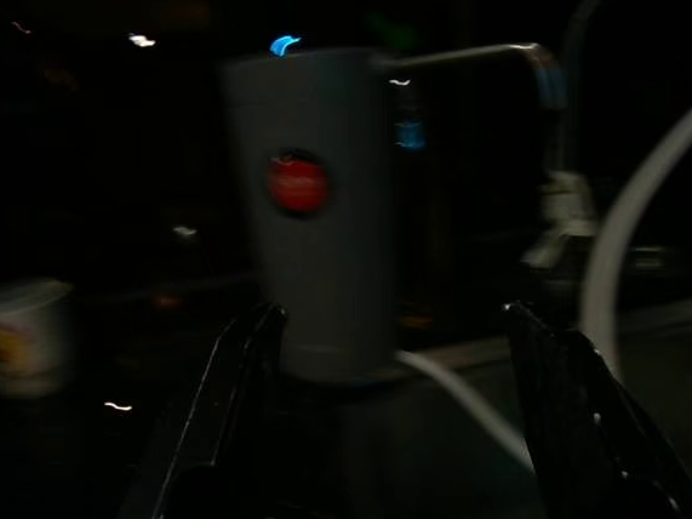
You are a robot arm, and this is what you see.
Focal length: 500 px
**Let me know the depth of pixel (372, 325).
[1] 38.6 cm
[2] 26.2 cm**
[1]

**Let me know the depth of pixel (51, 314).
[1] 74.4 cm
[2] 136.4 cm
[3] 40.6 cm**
[3]

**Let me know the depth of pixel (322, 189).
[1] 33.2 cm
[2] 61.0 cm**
[1]

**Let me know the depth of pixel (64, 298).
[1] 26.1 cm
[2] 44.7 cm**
[2]

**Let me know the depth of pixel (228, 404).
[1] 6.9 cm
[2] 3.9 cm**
[1]

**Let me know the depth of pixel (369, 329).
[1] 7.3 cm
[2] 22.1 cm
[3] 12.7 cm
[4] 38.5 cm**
[4]

